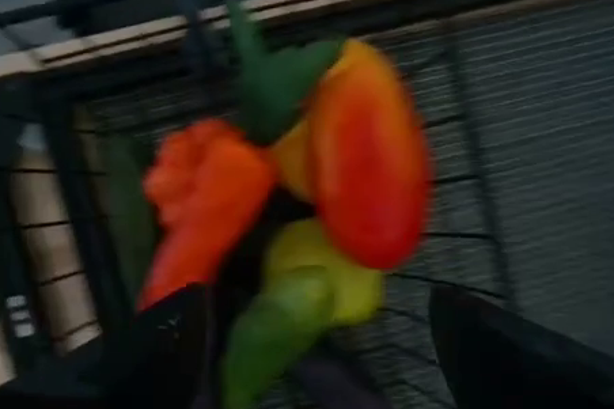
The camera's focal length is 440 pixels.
Question: If the orange-red pepper at x=194, y=215 is towed to the right on screen, is it being pulled toward the red-and-yellow pepper at x=372, y=159?
Answer: yes

Question: Sweeping the gripper from the image's left edge toward its right edge, which object does it meet first, the yellow-green fruit at x=345, y=276 or the orange-red pepper at x=194, y=215?
Answer: the orange-red pepper

